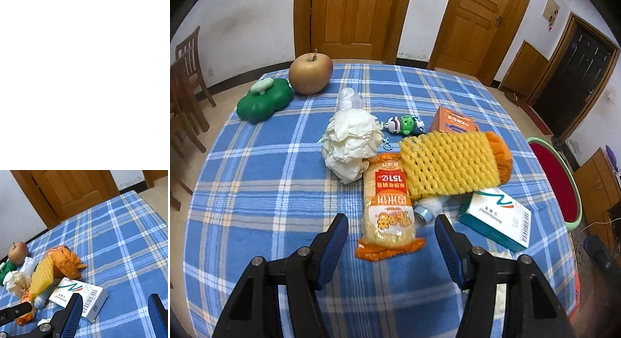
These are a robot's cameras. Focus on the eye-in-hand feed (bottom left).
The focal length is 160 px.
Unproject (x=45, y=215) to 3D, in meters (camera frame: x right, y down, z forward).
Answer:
(-0.494, -0.470, 1.887)

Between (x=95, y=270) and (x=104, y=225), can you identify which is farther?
(x=104, y=225)

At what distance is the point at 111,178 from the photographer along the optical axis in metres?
1.63

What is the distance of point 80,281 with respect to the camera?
0.903 feet

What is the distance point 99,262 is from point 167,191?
5.362 feet

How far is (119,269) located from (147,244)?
0.07 m

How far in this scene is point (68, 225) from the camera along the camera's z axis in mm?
495

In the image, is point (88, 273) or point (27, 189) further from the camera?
point (27, 189)

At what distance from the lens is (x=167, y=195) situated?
4.609 feet

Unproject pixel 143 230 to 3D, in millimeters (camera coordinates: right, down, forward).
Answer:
(114, -46, 286)

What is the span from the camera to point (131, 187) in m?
1.70

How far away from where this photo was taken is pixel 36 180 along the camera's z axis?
1.87 metres

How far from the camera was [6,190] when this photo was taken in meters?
1.64

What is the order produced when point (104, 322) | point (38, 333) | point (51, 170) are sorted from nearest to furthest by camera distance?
1. point (38, 333)
2. point (104, 322)
3. point (51, 170)

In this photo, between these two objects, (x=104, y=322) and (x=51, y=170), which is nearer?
(x=104, y=322)

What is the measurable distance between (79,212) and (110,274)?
198.2 centimetres

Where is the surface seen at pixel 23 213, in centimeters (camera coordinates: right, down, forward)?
(-78.5, -49.2, 184.5)

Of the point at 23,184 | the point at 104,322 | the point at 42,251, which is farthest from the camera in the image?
the point at 23,184

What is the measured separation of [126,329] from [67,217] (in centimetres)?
213.5

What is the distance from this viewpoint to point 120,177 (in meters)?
1.63

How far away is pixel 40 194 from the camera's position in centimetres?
189.8

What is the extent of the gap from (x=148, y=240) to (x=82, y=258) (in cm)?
13.5

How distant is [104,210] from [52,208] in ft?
5.99
